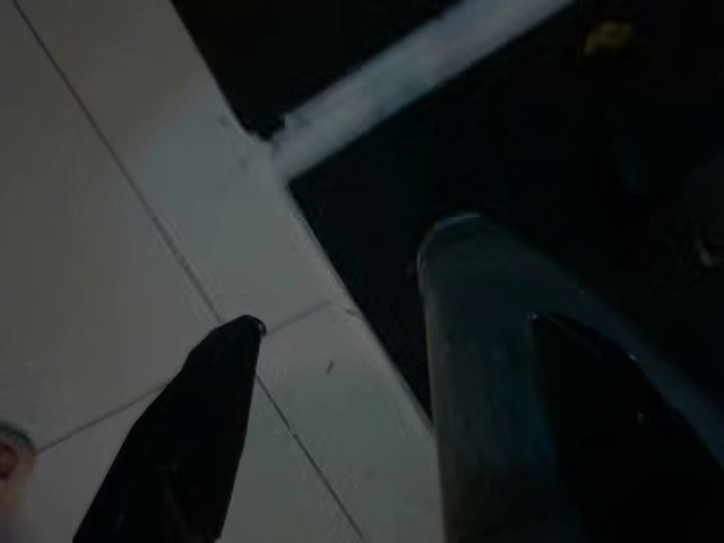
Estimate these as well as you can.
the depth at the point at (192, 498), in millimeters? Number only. 69
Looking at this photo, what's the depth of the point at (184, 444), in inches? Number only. 2.7
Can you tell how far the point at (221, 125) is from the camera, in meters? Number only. 0.432
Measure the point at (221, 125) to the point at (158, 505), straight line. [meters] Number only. 0.421
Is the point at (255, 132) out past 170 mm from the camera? Yes
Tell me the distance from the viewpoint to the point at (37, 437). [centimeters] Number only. 53.0
